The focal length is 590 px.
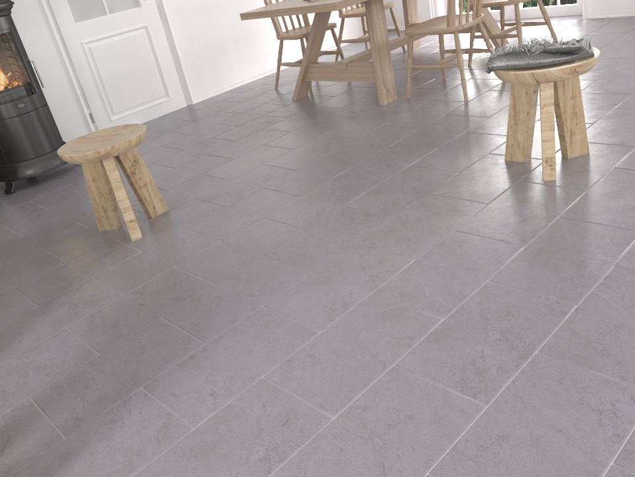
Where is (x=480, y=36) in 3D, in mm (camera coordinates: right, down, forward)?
(1243, -1538, 4485)

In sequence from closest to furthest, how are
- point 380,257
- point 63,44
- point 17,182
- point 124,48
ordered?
point 380,257 → point 17,182 → point 63,44 → point 124,48

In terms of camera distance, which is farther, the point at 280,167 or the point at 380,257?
the point at 280,167

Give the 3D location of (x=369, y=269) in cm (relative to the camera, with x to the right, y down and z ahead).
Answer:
(19, 11, 219)

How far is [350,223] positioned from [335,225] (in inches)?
2.6

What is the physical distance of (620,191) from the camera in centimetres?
234

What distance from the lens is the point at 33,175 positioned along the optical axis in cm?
406

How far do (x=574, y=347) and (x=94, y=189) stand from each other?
7.71 feet

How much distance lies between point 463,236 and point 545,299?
1.68 ft

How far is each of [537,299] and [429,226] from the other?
660 mm

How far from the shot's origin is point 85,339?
7.08 feet

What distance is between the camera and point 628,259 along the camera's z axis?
192cm

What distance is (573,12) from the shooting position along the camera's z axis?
5.59 metres

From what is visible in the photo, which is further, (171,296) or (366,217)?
(366,217)

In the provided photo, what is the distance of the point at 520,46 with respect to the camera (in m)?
2.58

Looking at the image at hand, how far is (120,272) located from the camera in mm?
2602

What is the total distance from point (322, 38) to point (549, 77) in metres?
2.67

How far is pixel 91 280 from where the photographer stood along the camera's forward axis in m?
2.58

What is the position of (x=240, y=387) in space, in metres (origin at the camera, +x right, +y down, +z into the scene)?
(-0.23, 0.44, 1.74)

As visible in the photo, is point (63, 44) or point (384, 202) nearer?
point (384, 202)

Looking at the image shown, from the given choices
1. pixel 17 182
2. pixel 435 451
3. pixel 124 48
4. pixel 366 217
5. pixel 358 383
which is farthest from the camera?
pixel 124 48

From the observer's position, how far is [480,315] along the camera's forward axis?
1813 millimetres

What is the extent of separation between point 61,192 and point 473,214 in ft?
8.98
